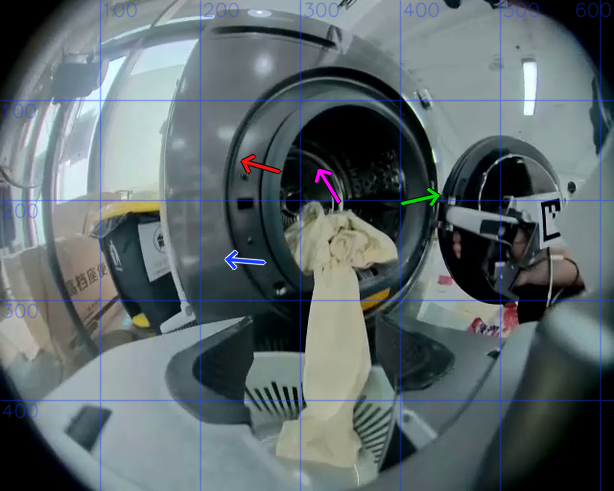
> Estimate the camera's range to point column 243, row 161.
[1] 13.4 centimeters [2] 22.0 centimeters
1
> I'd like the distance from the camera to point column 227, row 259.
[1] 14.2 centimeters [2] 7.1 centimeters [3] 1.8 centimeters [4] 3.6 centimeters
1
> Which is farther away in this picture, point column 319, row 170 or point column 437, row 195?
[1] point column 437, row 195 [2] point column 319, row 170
2
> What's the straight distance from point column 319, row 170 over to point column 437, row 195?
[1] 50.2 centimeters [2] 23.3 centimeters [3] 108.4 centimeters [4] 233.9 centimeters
1
